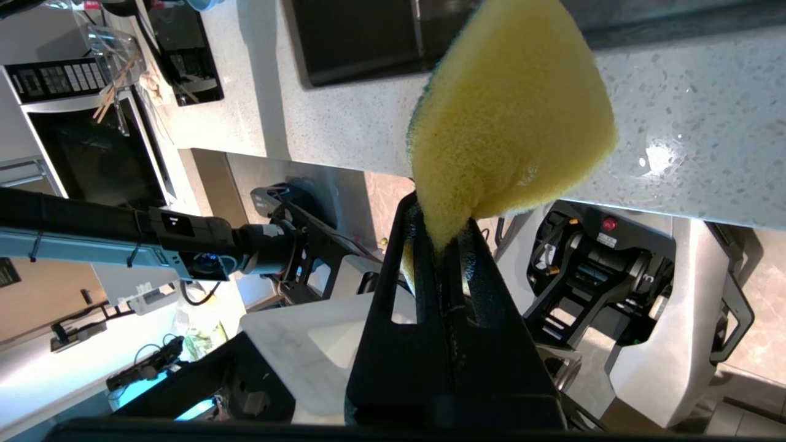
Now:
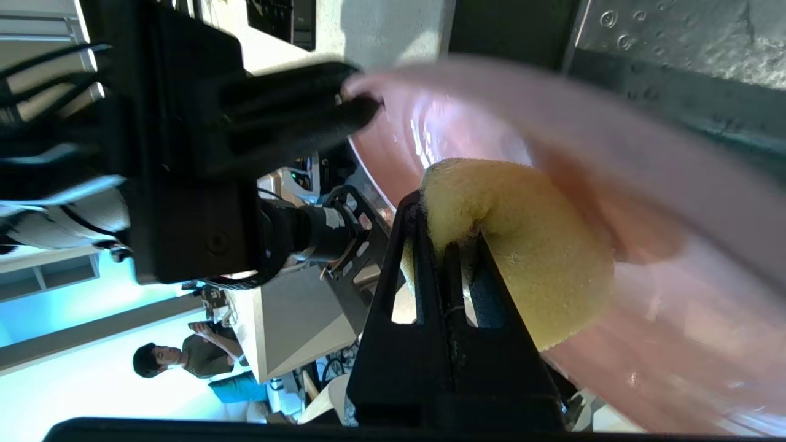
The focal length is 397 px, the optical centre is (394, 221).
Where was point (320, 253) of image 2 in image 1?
[264, 262]
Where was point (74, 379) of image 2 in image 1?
out of view
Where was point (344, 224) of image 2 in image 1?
[283, 233]
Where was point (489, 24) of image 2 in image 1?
[332, 19]
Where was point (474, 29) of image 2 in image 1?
[320, 25]
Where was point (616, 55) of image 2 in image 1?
[447, 15]
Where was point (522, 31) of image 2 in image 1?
[366, 20]
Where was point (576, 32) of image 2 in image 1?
[416, 12]
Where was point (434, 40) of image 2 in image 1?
[288, 41]
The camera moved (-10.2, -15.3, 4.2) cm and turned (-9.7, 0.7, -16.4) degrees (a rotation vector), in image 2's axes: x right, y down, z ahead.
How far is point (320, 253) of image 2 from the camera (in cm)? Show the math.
Same point in image 1: (264, 262)
Lens distortion: small
With the camera's turn undone = (264, 262) rotated by (9.7, -0.7, 16.4) degrees = (261, 156)
Shift in y = 156 - 253 = -97 px
Pixels from centre = 156 - 221 = -65 px
Depth = (focal length * move down - pixels from centre * move ahead) / shift = (397 * (-15.3) - (-65) * 4.2) / (-97) = (-6074.1 - (-273)) / (-97) = -5801.1 / (-97) = 59.8 cm
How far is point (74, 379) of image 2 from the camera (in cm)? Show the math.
Same point in image 1: out of view, so can't triangulate
Estimated depth ≈ 325.7 cm
